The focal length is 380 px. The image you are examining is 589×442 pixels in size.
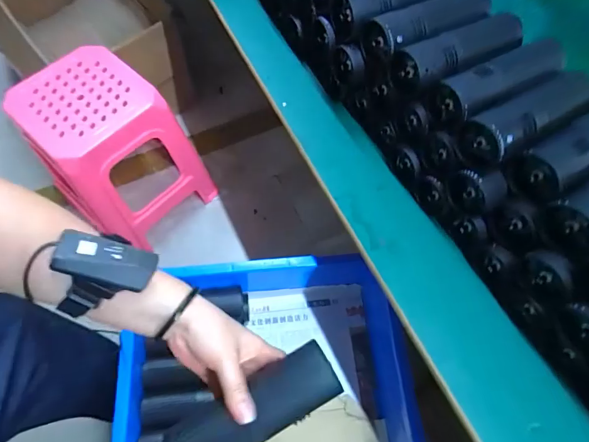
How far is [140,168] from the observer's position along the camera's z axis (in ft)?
4.76

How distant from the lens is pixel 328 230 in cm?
128.4

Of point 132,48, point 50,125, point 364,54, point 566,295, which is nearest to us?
point 566,295

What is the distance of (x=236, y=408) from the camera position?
1.062 ft

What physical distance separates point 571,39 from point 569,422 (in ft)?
4.27

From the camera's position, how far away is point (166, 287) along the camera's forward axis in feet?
1.12

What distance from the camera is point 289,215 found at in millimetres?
1332

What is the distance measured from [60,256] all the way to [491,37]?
0.51 metres

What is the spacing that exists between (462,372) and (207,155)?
47.24 inches

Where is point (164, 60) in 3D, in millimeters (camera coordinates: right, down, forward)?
(-427, -527, 1253)

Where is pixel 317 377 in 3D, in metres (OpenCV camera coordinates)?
(0.020, 0.142, 0.345)

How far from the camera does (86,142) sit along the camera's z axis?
2.906 ft

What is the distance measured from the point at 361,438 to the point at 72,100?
0.98 m

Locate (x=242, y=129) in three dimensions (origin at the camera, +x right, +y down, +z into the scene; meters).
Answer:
(-0.198, -0.349, 1.453)

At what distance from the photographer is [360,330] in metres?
0.77

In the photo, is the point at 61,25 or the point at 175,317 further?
the point at 61,25

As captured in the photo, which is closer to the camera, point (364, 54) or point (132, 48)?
point (364, 54)

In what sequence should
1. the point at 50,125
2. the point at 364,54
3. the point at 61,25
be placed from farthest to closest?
the point at 61,25 → the point at 50,125 → the point at 364,54

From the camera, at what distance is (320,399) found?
347 mm

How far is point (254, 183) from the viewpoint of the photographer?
1.39 metres

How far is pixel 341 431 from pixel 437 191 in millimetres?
492

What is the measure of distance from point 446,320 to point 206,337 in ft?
0.95
